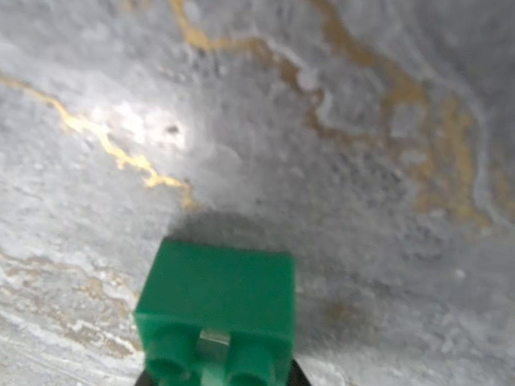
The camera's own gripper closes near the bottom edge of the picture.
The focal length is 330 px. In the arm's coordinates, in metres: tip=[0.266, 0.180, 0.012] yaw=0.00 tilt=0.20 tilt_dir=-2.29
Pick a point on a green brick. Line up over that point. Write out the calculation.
Green brick: pixel (214, 315)
Going straight down, the gripper lands at: (226, 379)
Gap right in the picture ≈ -0.002 m
Gap up in the picture ≈ 0.038 m
Picture right, in the arm's axes = (cos(yaw), sin(yaw)) = (cos(0.00), sin(0.00)) = (1.000, 0.000)
Picture up, in the arm's axes = (-sin(yaw), cos(yaw)) = (0.000, 1.000)
Move = gap right × picture right + gap up × picture up = -0.002 × (1.000, 0.000) + 0.038 × (0.000, 1.000) = (-0.002, 0.038) m
Goal = tip + move = (0.266, 0.180) + (-0.002, 0.038) = (0.264, 0.218) m
Distance to move = √((-0.002)² + 0.038²) = 0.038 m
Lined up to begin with (within 0.02 m)? 0.038 ≥ 0.02, so no
